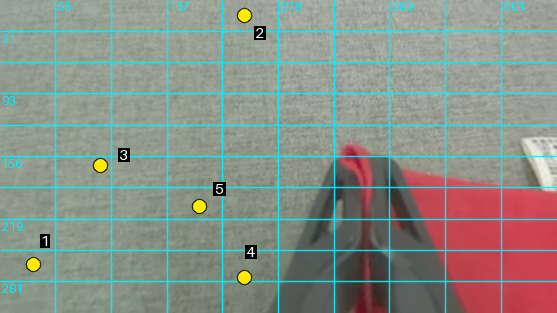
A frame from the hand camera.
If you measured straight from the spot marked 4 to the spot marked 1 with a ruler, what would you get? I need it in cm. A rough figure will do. 5
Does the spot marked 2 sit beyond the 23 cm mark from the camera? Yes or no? No
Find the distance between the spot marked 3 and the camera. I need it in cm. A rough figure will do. 13
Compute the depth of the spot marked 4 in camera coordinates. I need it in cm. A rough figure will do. 11
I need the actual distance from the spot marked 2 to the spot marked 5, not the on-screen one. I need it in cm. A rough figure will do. 7
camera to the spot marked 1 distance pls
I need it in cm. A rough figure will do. 12
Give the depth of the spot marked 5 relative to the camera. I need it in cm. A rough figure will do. 12
